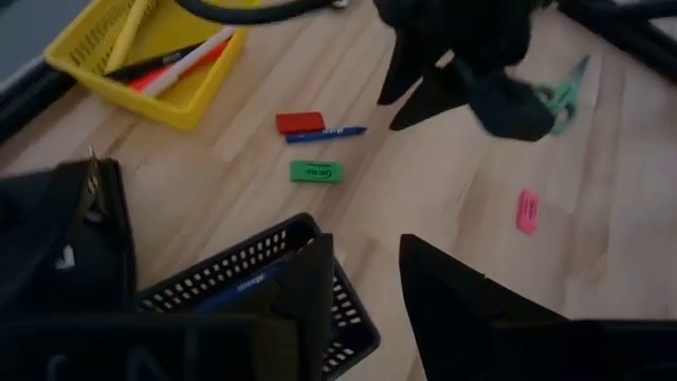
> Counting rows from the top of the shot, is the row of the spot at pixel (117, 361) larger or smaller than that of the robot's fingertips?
larger
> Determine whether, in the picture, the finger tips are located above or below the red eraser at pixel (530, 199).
below
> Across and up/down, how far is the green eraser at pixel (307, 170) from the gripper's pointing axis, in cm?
left by 4.3 cm / down by 3.7 cm
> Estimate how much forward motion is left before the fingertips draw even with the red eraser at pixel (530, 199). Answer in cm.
27.6 cm
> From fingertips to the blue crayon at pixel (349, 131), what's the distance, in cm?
26.8 cm
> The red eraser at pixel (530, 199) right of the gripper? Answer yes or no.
yes
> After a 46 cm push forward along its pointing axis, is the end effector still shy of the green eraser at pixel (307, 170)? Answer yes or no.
no
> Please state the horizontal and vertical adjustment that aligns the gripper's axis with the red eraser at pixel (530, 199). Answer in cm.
right by 21.1 cm / down by 8.7 cm
